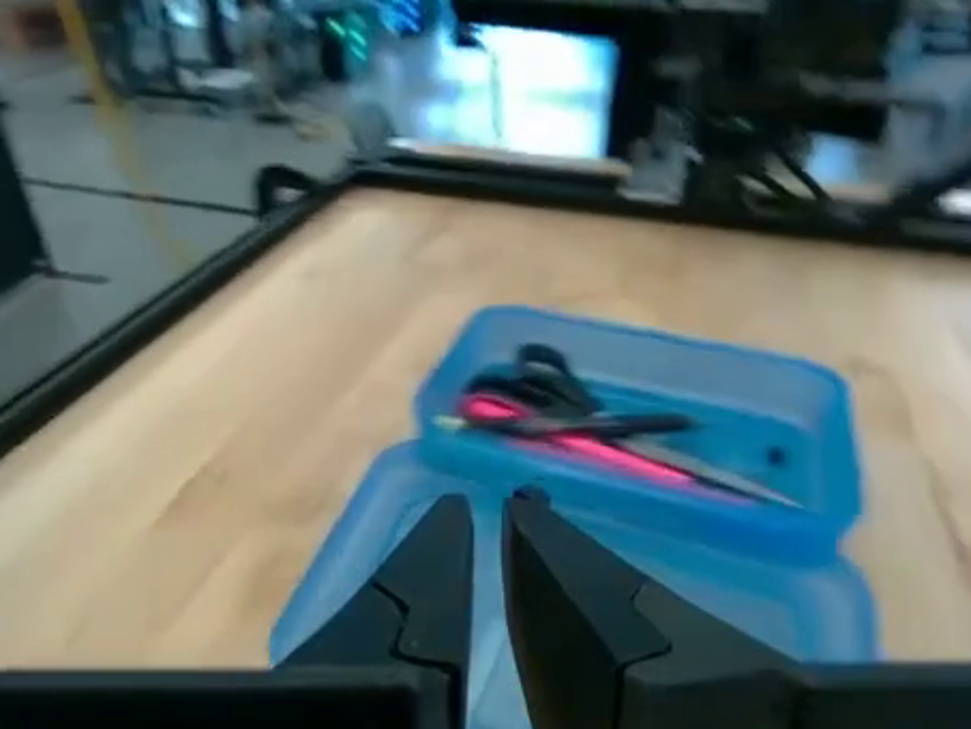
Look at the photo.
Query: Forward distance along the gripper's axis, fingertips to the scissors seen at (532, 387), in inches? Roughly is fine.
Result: Roughly 12 inches.
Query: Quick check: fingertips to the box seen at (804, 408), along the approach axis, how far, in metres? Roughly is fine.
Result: Roughly 0.27 metres.
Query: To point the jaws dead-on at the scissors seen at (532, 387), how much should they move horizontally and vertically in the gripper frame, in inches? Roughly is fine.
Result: 2 inches to the right, 3 inches down.
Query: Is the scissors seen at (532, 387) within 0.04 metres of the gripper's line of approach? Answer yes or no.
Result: No.
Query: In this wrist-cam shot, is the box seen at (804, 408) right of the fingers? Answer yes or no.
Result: Yes.
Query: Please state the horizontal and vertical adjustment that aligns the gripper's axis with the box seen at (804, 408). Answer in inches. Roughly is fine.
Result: 8 inches to the right, 3 inches down.
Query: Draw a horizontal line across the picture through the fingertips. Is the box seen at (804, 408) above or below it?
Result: Above.
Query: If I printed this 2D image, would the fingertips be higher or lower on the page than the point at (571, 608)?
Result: Higher.
